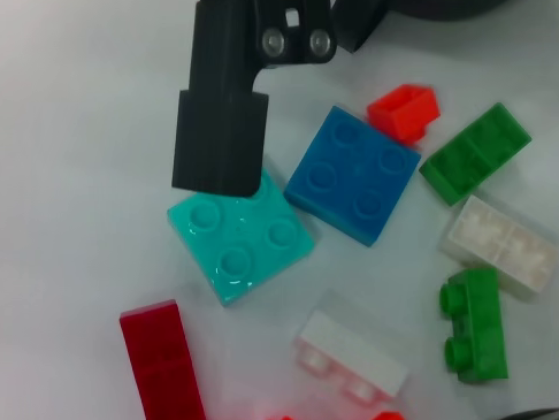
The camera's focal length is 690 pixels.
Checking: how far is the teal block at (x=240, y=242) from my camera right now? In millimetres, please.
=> Approx. 199 millimetres
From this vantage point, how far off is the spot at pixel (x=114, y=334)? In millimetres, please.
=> Approx. 196 millimetres
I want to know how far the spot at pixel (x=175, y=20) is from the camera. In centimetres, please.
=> Approx. 22.4 centimetres
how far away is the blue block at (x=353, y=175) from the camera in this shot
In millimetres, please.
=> Approx. 206 millimetres
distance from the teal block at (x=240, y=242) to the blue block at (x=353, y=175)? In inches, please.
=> Approx. 1.5 inches
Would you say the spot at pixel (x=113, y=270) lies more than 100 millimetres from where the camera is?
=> Yes
